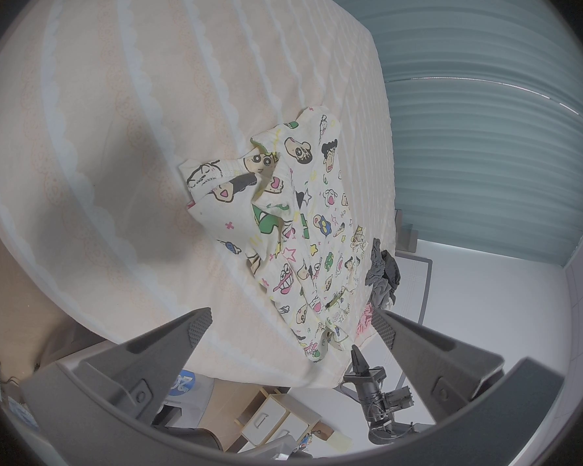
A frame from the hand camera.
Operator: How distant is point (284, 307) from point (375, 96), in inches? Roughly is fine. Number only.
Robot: 36
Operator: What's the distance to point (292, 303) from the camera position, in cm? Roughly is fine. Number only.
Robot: 27
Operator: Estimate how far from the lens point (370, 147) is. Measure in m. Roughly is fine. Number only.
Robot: 0.57
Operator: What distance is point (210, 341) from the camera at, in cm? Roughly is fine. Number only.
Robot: 18
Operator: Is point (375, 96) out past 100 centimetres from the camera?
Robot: no
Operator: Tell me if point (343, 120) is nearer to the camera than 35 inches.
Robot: yes
